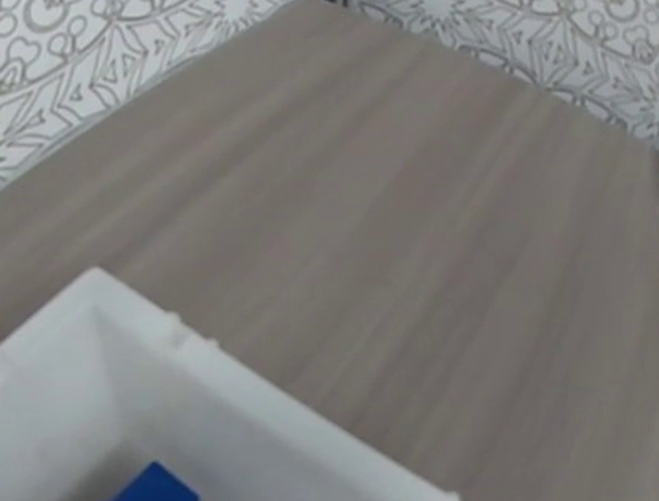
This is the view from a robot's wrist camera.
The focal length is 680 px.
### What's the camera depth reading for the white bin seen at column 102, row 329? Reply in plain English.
The depth is 17.9 cm.

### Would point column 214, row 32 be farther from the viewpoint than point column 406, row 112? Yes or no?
yes

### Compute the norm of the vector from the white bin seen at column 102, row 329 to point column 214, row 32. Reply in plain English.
Roughly 34.4 cm.

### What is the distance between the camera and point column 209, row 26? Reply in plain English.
45.9 cm or so.

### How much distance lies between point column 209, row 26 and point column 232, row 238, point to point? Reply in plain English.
Just about 22.4 cm.

